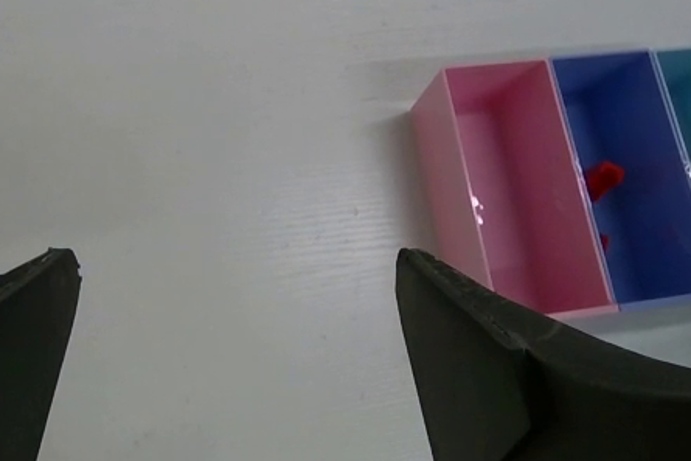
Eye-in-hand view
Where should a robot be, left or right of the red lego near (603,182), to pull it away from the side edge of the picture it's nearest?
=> left
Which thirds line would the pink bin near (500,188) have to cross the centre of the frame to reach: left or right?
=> left
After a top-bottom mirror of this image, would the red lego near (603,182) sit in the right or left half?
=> right
